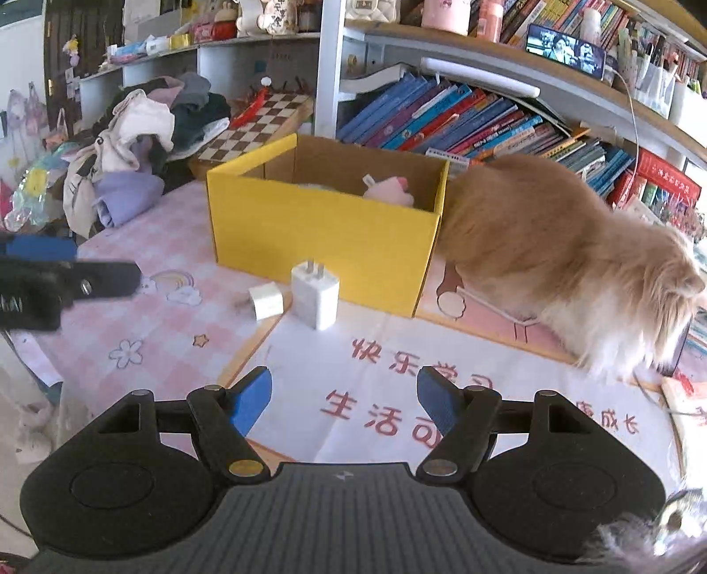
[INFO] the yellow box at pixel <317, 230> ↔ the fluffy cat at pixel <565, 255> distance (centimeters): 28.3
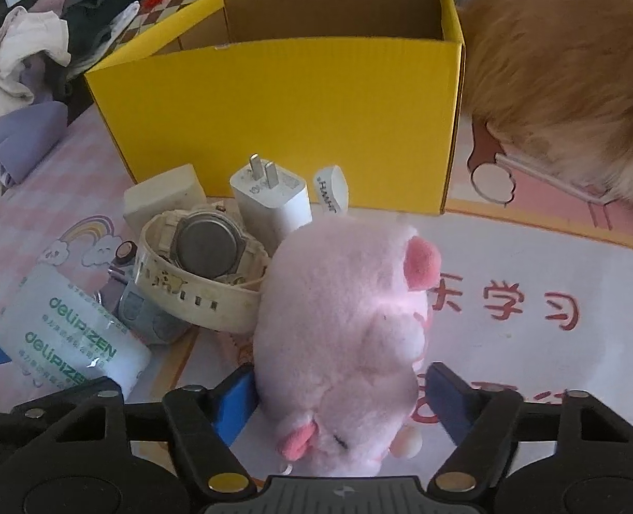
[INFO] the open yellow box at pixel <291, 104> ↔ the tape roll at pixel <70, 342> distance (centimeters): 16.4
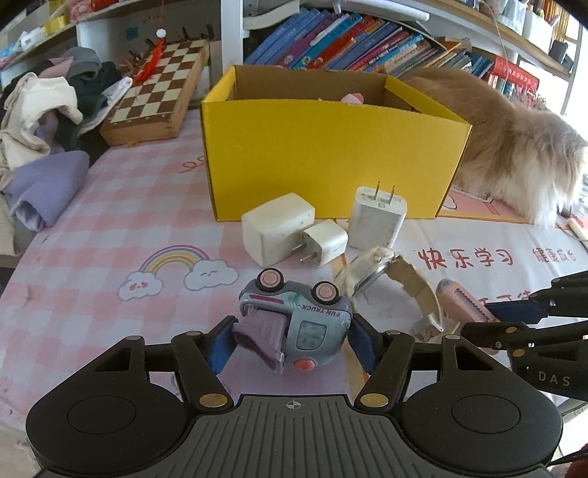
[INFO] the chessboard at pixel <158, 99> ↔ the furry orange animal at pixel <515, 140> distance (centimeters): 57.3
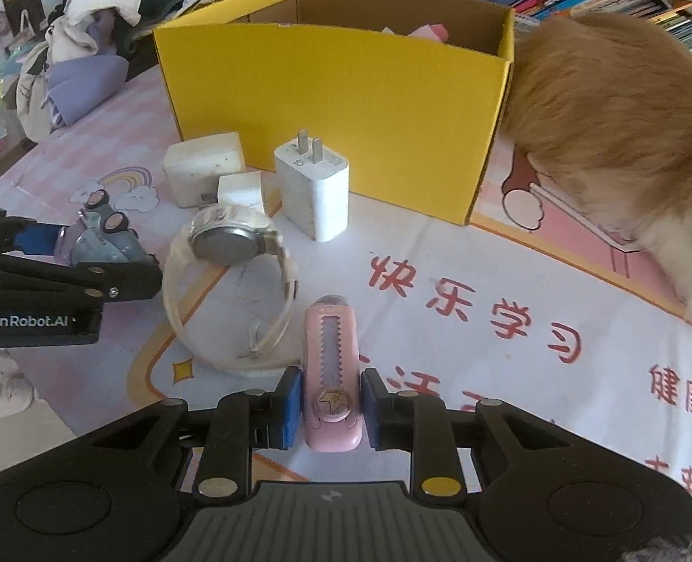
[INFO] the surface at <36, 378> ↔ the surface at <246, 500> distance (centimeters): 21.1
